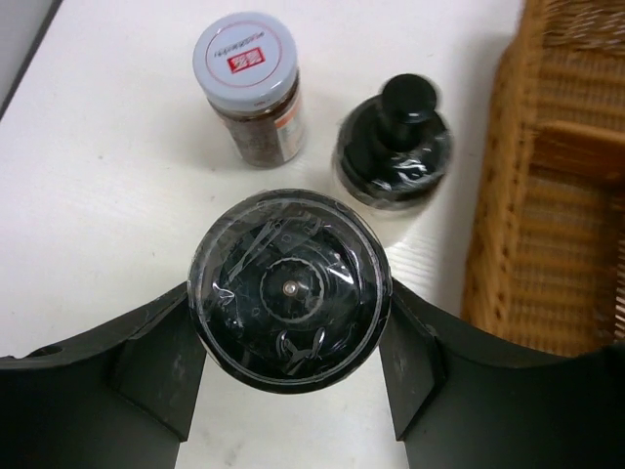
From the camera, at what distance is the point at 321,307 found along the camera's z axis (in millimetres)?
111

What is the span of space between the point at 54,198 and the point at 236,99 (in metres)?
0.199

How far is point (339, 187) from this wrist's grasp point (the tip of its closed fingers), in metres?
0.081

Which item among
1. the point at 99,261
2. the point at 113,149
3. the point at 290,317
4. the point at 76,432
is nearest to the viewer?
the point at 76,432

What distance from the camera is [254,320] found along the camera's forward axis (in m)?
0.110

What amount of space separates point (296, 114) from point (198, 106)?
110 millimetres

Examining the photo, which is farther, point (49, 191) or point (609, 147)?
point (49, 191)

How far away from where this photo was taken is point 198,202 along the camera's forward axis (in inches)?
11.90

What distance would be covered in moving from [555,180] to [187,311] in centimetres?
28.4

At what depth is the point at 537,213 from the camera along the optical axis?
27.7 cm

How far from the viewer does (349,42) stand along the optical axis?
32.9 cm

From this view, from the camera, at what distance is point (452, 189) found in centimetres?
29.4

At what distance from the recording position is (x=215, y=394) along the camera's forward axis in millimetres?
268

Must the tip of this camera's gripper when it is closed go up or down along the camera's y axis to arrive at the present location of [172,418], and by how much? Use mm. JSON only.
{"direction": "down", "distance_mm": 33}

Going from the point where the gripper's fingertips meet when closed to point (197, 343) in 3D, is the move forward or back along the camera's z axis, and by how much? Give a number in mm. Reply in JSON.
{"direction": "back", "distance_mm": 24}

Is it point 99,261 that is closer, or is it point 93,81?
point 99,261

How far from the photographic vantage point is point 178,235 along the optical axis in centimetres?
29.7

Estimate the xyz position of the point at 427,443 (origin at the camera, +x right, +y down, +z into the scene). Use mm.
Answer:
(27, 45, 83)

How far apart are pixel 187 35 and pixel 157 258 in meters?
0.204

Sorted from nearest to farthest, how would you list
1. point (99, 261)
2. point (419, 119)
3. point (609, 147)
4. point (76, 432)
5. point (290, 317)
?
1. point (76, 432)
2. point (290, 317)
3. point (419, 119)
4. point (609, 147)
5. point (99, 261)

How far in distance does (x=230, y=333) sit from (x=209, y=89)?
0.522 feet

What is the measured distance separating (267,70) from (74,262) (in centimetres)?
21.2

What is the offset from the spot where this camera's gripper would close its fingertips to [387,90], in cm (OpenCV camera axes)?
(3.9, -7.9, 0.8)

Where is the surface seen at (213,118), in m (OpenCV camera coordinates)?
(-0.077, -0.102, 0.319)

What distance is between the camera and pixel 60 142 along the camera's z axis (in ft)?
1.057

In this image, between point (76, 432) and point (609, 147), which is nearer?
point (76, 432)

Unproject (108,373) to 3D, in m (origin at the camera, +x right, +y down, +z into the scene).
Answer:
(-0.038, 0.026, 0.072)
